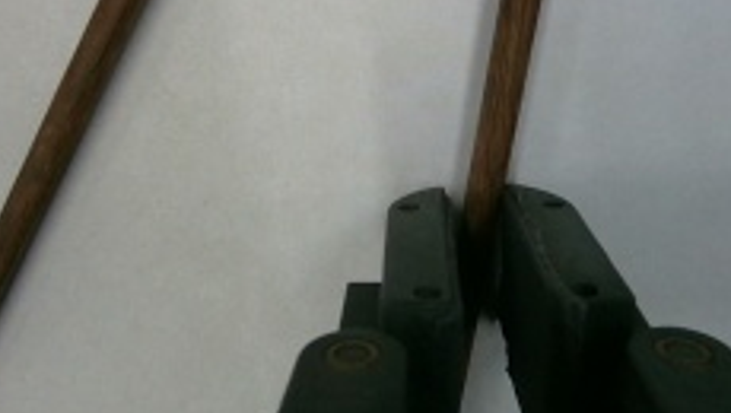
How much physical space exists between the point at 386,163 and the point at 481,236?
0.066 feet

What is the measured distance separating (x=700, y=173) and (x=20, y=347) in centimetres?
11.3

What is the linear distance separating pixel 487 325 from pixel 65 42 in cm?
7.6

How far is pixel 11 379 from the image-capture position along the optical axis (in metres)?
0.12

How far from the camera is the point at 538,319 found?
2.95 inches

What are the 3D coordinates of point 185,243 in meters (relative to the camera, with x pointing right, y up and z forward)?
(-0.028, -0.006, 0.112)

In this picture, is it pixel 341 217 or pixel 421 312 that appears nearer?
pixel 421 312

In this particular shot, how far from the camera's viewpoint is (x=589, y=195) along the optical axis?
10.5 cm

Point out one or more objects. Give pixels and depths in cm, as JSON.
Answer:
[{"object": "stick", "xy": [510, 68], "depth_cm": 10.1}]

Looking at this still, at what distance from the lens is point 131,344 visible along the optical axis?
0.383 ft

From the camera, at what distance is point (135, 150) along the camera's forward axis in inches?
4.34

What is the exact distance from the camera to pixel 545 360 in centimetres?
7.3

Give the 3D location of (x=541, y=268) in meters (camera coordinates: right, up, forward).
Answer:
(0.019, -0.007, 0.075)

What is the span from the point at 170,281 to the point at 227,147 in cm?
2.4

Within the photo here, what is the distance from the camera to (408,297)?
2.82 inches

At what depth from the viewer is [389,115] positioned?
0.346 feet

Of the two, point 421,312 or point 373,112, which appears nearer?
point 421,312
